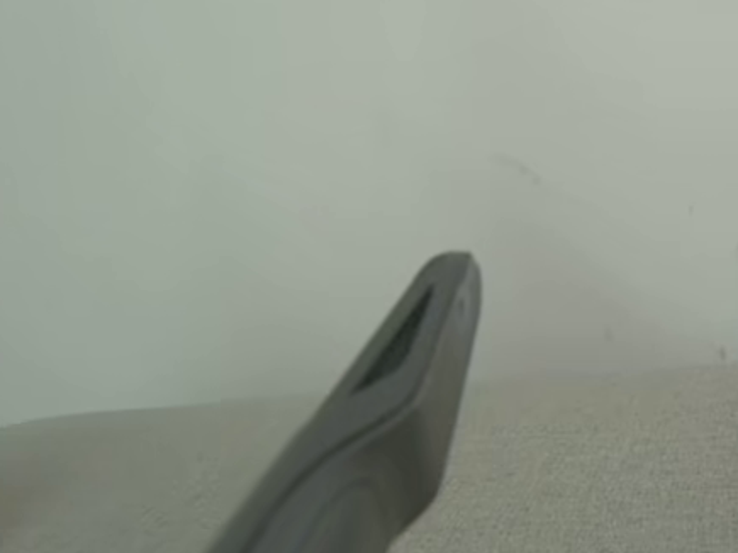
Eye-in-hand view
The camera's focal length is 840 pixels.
Looking at this photo, is pixel x=570, y=467 or pixel x=197, y=226 farther from where the picture was taken?
Pixel x=197, y=226
Looking at this photo, is pixel x=68, y=458 or pixel x=33, y=16 farther from where the picture was taken?
Pixel x=33, y=16
Looking at this photo, is pixel x=608, y=547 or pixel x=173, y=33 farther from where the picture was taken?
Pixel x=173, y=33
How far away does pixel x=652, y=224 sit from the point where this was shot?
0.621 m
